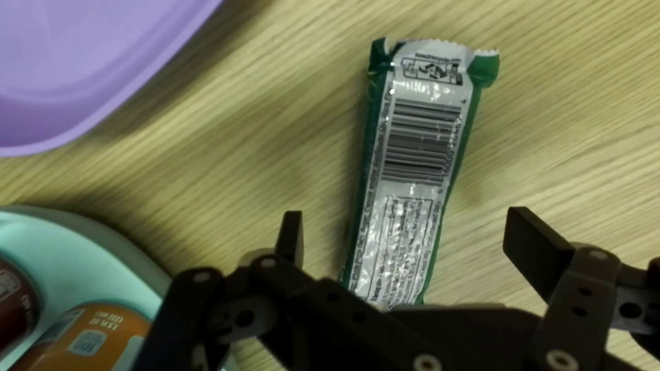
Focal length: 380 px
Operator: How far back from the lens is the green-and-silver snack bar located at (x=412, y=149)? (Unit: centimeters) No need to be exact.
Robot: Roughly 14 cm
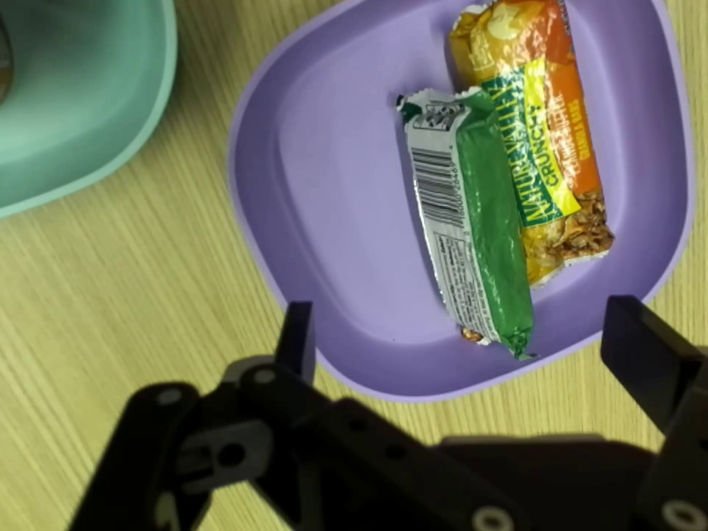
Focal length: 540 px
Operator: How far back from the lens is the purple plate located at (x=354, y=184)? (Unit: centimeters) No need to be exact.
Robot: Roughly 25 cm
